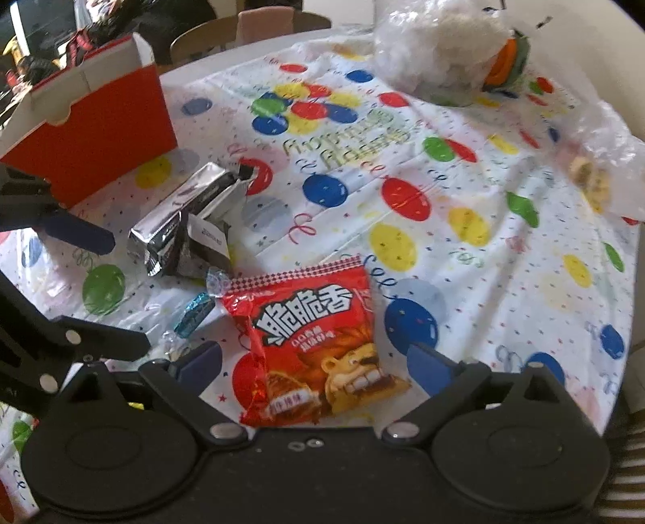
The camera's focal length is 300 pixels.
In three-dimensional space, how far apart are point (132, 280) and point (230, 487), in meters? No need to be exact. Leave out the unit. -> 0.21
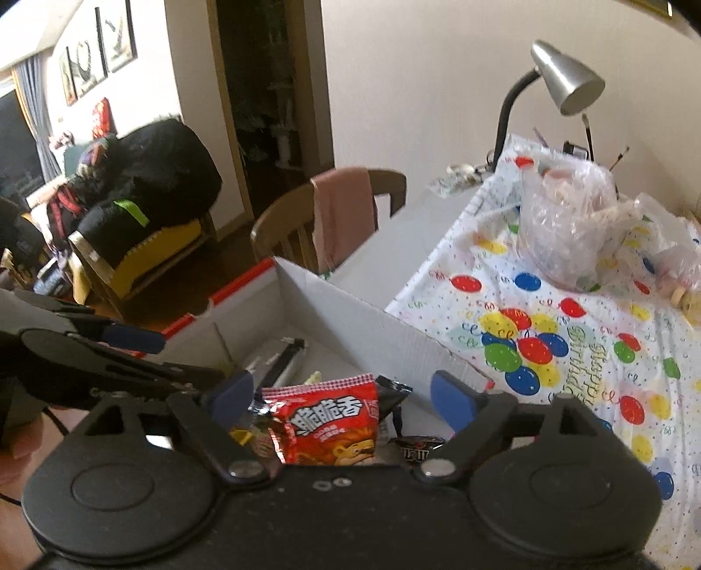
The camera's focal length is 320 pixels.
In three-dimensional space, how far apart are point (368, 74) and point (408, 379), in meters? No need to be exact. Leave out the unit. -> 0.99
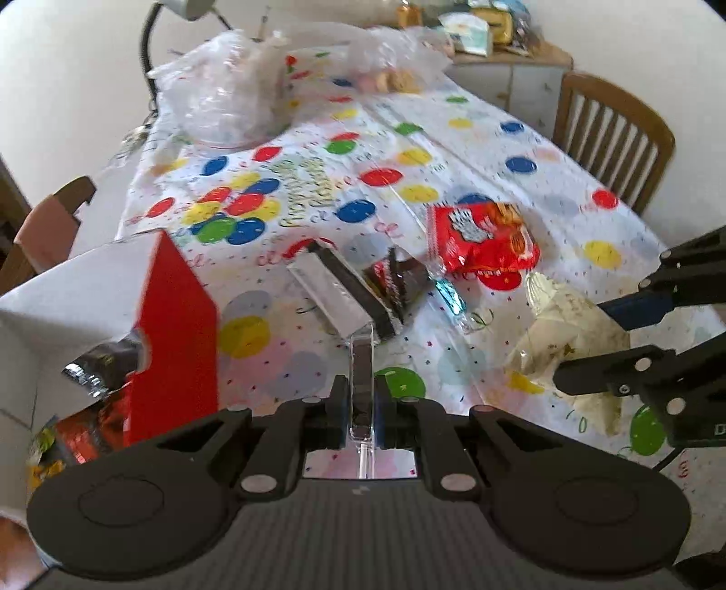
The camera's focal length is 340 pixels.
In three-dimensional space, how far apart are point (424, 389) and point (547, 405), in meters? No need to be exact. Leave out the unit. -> 0.10
